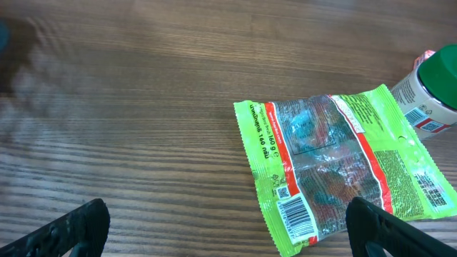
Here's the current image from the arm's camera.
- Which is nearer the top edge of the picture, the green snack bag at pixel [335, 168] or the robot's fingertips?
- the green snack bag at pixel [335, 168]
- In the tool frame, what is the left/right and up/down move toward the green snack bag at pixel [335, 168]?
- 9.4cm right, 4.8cm down
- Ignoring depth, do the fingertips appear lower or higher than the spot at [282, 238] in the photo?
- higher
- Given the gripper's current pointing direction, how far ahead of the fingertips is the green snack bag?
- about 9.7cm
